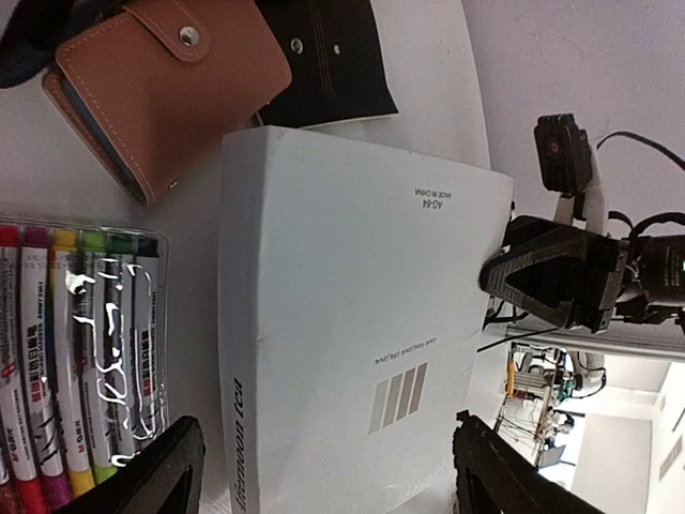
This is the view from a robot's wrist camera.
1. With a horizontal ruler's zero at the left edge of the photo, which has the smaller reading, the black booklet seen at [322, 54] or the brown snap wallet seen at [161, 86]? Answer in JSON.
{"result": "the brown snap wallet"}
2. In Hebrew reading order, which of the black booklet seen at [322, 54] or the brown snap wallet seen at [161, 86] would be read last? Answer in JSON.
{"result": "the brown snap wallet"}
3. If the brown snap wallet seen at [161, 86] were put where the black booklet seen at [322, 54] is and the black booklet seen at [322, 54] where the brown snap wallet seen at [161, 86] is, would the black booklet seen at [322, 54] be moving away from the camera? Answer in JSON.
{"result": "no"}
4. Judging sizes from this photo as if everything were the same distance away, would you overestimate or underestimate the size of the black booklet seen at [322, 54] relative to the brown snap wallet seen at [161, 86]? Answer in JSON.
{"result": "underestimate"}
